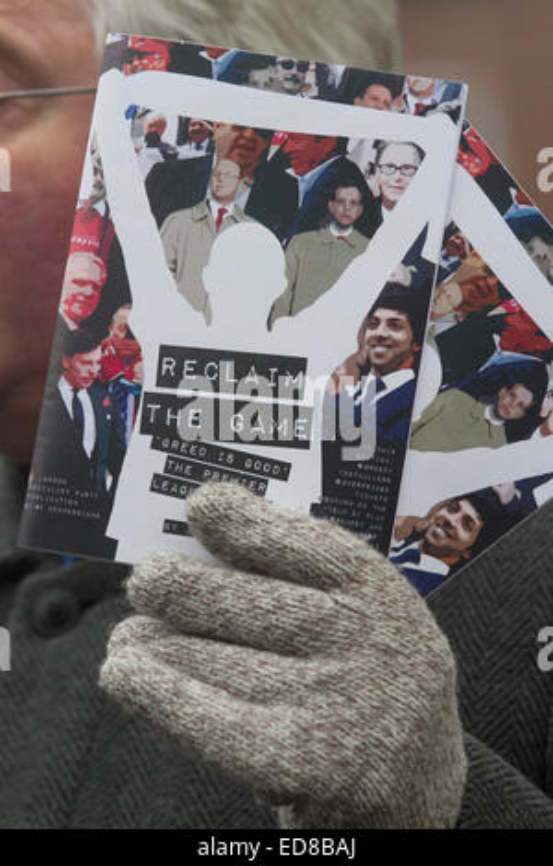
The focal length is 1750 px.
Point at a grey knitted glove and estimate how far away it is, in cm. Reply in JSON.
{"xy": [297, 669], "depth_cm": 64.6}
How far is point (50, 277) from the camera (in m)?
0.834
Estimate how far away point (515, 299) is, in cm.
69.3
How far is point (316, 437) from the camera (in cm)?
67.8
